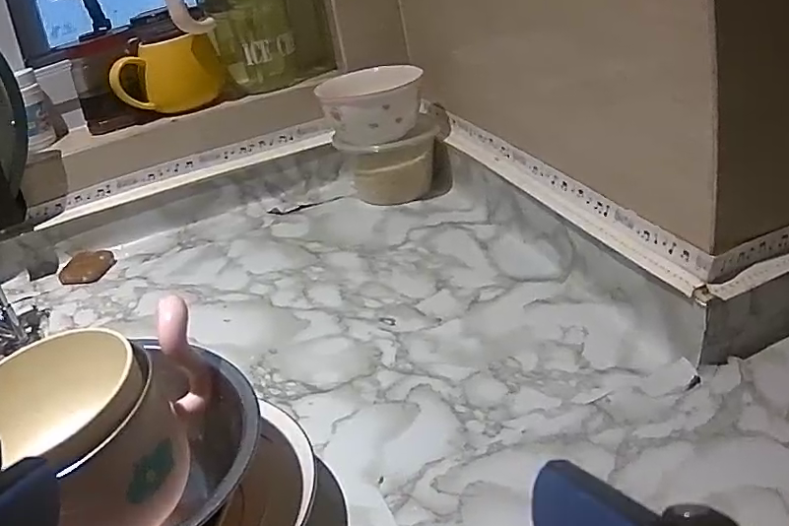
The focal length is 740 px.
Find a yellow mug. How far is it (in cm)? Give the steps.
Pixel: (180, 74)
Opposite edges: (112, 88), (220, 66)
Span in the image = √((220 − 112)² + (88 − 66)²) = 110 px
True span ≈ 11.9 cm
Depth = focal length × true span ÷ span in the image = 740 × 11.9 ÷ 110 = 80.1 cm
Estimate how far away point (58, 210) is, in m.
0.771
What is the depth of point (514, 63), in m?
0.571
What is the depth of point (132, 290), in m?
0.698
